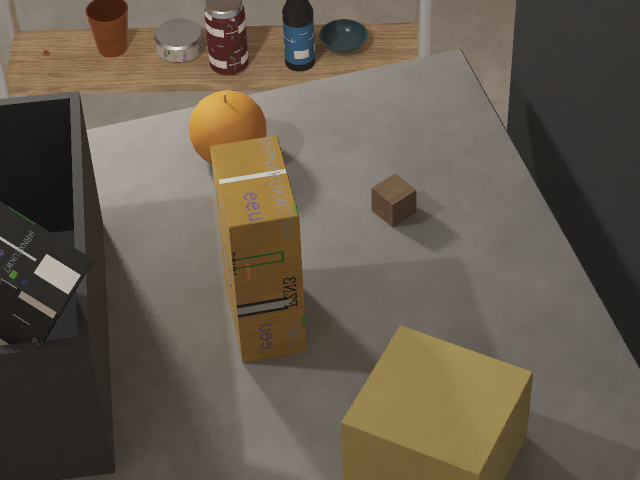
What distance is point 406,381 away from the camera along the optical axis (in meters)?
1.33

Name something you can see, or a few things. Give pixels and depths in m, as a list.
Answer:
- box (436, 414): 1.309 m

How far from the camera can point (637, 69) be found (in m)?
1.47

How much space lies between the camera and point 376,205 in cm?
158.0

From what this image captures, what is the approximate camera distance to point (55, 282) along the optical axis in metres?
1.23

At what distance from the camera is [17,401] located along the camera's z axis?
51.25 inches

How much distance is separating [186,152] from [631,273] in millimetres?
460

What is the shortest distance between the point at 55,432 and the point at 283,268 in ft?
0.77

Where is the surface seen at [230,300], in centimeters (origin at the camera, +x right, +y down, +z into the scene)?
(-8.1, 5.5, 148.7)

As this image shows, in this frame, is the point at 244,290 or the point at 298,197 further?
the point at 298,197

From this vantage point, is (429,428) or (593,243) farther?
(593,243)

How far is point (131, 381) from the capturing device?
4.771ft

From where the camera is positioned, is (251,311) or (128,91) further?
(128,91)

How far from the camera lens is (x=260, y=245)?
1.36 meters

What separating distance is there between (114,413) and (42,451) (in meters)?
0.10

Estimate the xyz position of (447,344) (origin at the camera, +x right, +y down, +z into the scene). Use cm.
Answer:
(10.6, 8.7, 135.9)

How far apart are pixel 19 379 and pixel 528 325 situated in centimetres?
47.2

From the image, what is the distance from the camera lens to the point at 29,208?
1.55 meters
